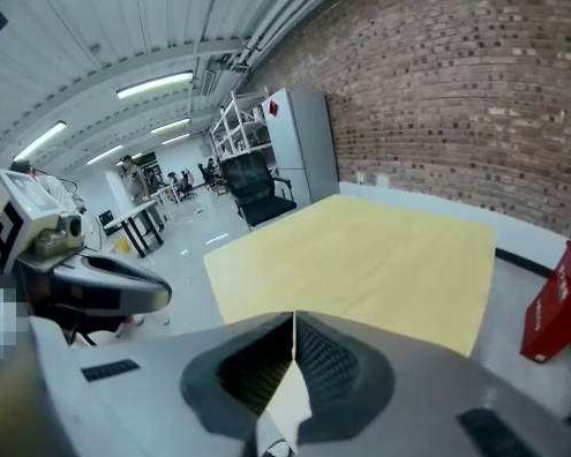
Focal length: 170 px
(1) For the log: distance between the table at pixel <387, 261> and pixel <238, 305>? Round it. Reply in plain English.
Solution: The direct distance between the table at pixel <387, 261> and pixel <238, 305> works out to 30 centimetres.
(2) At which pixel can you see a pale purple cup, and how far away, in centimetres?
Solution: I can't see the pale purple cup here.
